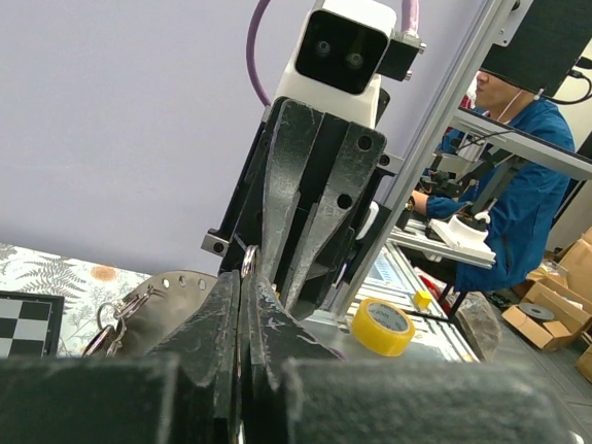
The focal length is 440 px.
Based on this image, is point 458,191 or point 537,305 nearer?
point 458,191

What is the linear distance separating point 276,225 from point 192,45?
1.639 feet

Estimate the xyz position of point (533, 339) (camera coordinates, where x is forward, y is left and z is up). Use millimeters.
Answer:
(2990, -1522, -758)

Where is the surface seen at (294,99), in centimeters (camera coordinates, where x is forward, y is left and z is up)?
(23.1, 0.1, 6.3)

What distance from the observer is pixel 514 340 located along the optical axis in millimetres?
2987

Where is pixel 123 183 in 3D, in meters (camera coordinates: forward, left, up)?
(0.679, 0.275, 0.061)

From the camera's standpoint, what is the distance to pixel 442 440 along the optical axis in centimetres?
3.1

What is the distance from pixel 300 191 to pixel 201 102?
1.580 feet

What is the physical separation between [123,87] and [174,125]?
90 millimetres

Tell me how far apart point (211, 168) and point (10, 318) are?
1.156ft

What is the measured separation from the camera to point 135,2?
571mm

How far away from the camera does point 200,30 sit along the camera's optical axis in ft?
1.979

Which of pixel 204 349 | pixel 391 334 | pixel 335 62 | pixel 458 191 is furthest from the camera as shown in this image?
pixel 458 191

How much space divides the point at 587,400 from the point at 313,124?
3.149m

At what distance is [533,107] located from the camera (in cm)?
143.2

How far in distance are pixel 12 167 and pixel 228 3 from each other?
400 mm

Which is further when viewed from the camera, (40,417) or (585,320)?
(585,320)

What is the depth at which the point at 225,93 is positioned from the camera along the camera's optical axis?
2.131 feet

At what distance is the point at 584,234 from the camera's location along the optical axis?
11.909 ft

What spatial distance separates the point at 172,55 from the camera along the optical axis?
610mm

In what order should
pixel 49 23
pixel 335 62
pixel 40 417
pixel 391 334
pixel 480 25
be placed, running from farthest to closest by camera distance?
pixel 391 334 > pixel 480 25 > pixel 49 23 > pixel 335 62 > pixel 40 417

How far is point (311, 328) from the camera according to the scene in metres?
0.777

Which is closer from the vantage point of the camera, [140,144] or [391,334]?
[140,144]
